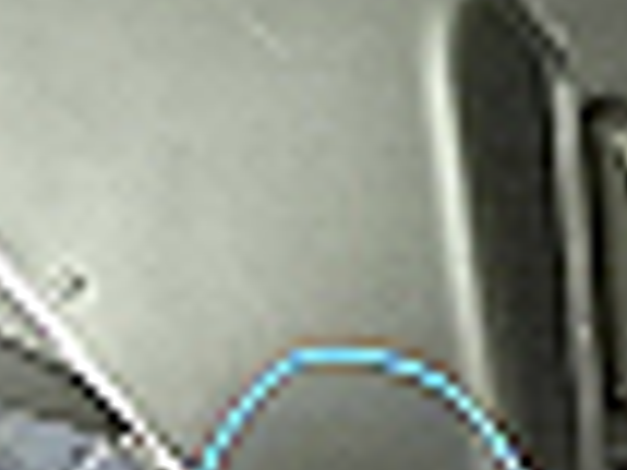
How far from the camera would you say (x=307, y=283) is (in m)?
0.41

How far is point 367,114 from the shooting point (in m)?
0.42

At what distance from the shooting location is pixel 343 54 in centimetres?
42.1

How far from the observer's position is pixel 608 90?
1.535 ft

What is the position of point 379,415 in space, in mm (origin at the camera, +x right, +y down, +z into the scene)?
(25, 67, 405)

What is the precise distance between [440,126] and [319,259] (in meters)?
0.07

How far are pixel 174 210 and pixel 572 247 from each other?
14.4 centimetres

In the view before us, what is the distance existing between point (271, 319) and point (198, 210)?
4.7cm

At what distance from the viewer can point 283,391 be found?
39.8 centimetres

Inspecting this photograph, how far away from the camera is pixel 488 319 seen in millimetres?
414

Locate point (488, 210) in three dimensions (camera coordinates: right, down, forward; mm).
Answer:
(68, -9, 415)

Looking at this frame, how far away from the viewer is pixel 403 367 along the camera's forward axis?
39.8cm

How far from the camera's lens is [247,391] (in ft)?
1.31

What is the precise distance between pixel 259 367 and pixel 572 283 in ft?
0.39

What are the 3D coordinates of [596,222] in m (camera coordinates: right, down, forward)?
(0.104, -0.004, 0.389)

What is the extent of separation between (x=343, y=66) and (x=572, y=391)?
15.1 cm

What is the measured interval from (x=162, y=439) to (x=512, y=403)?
12.8 centimetres

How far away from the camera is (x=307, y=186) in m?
0.41
